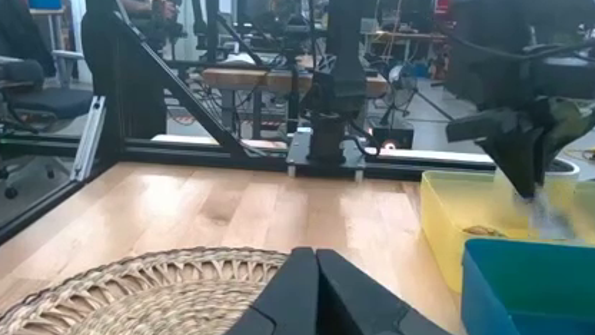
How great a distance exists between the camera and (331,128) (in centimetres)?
74.3

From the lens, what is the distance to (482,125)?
0.436 m

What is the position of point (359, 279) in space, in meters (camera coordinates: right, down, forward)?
(0.012, 0.021, 0.086)

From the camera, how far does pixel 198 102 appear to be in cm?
74.5

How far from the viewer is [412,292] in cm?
44.2

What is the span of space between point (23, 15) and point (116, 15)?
260.9 cm

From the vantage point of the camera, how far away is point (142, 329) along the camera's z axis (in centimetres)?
35.3

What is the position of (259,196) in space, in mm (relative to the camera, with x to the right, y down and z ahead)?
(-55, 42, 658)

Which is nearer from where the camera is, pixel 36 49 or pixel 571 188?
pixel 571 188

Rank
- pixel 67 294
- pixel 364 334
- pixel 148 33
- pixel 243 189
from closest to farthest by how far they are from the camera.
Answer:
pixel 364 334 → pixel 67 294 → pixel 243 189 → pixel 148 33

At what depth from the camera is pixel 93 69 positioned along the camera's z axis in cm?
73.9

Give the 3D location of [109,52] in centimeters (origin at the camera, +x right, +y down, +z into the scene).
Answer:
(-29.9, -18.2, 72.8)

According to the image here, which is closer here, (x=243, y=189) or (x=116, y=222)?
(x=116, y=222)

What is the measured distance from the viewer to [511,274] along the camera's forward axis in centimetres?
40.5

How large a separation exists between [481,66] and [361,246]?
0.750ft

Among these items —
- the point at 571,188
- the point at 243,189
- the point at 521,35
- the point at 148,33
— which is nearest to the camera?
the point at 521,35

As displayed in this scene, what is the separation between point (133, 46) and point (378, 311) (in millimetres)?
751

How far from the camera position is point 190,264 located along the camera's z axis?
18.02 inches

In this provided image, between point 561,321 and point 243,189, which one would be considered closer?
point 561,321

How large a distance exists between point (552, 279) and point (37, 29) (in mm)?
3247

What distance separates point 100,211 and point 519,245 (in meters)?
0.481

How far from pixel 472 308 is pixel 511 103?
0.717 feet

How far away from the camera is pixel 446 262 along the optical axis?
1.541ft
